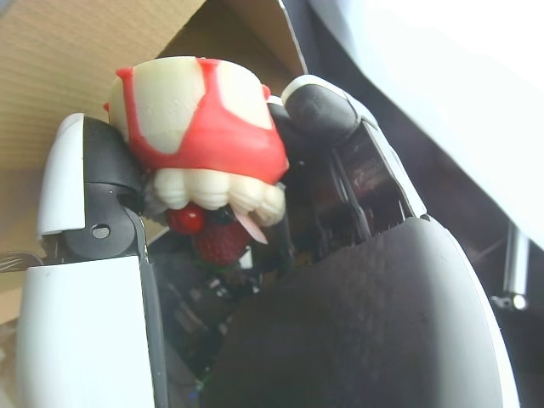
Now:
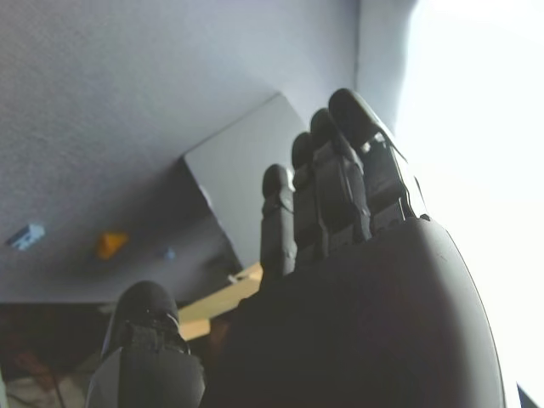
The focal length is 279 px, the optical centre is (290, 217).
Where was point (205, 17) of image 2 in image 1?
out of view
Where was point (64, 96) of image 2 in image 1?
out of view
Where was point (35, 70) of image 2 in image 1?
out of view
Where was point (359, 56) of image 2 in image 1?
out of view
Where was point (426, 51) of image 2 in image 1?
out of view
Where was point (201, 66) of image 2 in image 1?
out of view
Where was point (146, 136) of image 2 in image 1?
out of view
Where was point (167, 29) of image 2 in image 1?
out of view
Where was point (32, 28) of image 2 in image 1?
out of view
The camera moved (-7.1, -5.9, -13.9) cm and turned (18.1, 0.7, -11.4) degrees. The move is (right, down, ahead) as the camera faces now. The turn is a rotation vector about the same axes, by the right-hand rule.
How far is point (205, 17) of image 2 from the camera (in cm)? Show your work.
In image 1: out of view, so can't triangulate
Depth: about 22.0 cm
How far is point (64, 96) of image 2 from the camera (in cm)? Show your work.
In image 1: out of view, so can't triangulate
Depth: about 21.1 cm
